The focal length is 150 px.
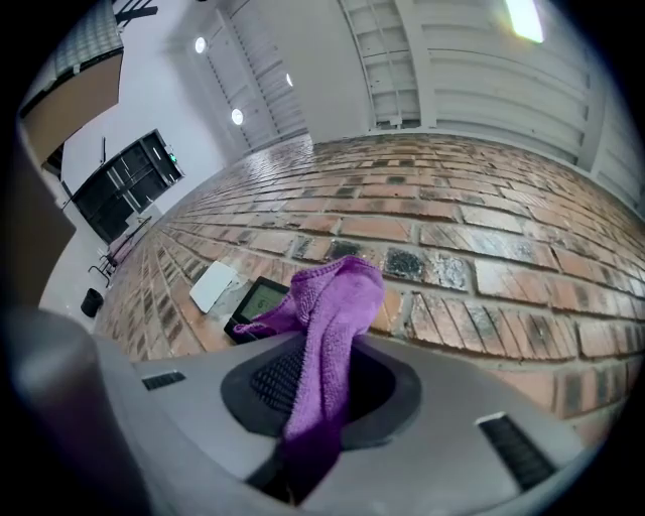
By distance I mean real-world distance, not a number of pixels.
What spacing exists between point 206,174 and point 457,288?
6359 mm

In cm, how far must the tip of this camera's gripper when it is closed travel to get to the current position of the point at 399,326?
8.2

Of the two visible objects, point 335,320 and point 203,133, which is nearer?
point 335,320

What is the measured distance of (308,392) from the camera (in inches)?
2.84

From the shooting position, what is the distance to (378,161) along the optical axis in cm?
40.8

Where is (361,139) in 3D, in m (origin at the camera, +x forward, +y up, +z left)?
(0.708, 0.637, -0.209)

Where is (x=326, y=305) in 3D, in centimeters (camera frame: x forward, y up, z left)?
(9.7, -3.3, -0.2)

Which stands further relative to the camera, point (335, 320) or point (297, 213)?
point (297, 213)

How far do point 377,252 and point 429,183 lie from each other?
0.221 m

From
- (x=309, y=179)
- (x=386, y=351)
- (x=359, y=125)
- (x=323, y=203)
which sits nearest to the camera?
(x=386, y=351)

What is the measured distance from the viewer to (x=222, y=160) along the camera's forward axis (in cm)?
433.2

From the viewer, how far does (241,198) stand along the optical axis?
57.1 centimetres

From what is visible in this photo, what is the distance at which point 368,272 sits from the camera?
110 mm

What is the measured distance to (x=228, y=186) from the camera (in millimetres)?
931

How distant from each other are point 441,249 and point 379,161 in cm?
37.2

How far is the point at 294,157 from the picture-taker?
808mm

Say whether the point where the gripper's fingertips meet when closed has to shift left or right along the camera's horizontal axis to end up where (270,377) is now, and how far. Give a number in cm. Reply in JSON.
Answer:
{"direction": "left", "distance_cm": 1.9}

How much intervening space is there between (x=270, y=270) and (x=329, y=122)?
3.553ft

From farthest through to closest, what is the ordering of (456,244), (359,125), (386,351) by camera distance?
(359,125), (456,244), (386,351)

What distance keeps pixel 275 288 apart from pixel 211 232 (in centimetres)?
41.5

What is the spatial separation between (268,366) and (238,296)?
181mm

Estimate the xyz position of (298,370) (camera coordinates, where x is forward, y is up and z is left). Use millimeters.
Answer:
(81, -71, 15)

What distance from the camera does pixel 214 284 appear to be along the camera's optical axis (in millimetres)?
238

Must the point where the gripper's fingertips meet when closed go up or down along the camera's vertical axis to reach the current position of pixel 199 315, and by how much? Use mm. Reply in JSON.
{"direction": "down", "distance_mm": 49}

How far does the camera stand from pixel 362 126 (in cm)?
76.9

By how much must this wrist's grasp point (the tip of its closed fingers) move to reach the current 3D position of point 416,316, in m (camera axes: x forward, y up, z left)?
(0.020, -0.005, -0.096)
